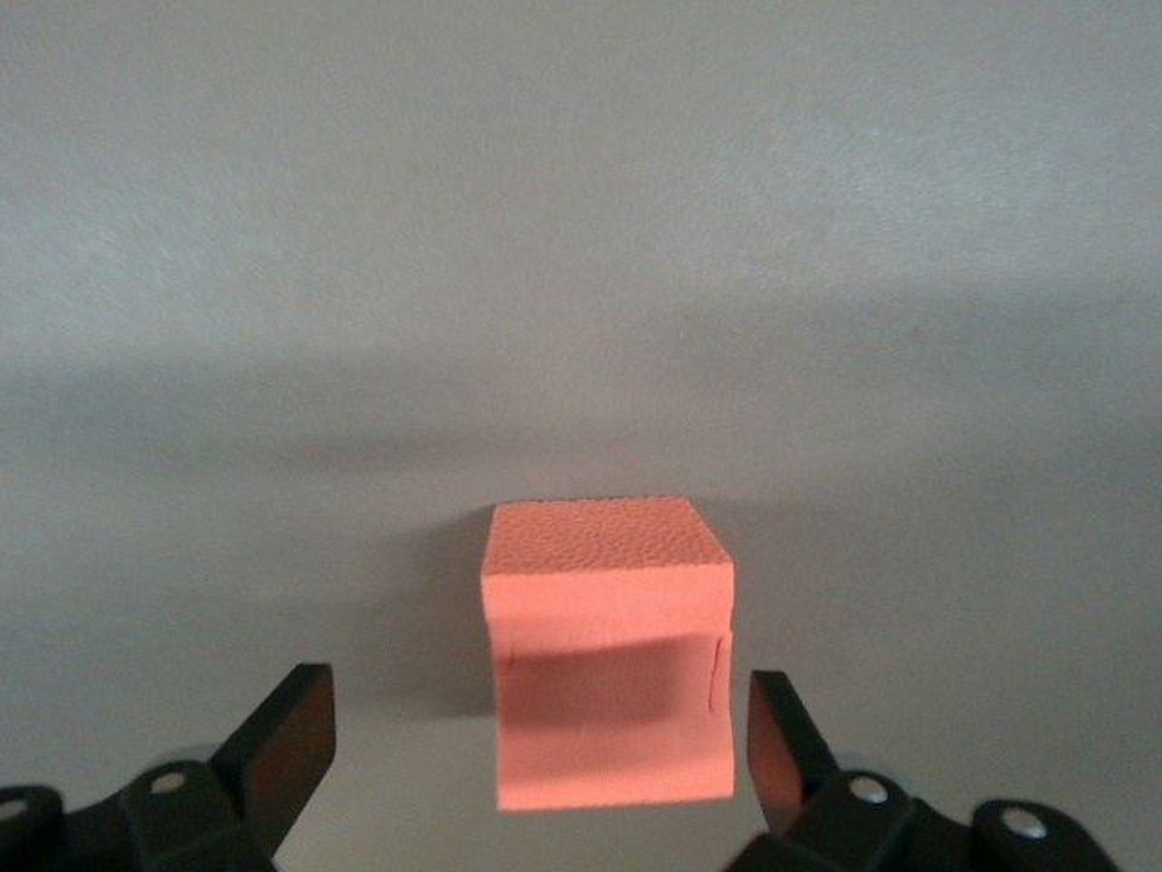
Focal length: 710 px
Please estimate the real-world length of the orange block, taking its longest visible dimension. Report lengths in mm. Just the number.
80
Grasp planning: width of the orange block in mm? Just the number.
56
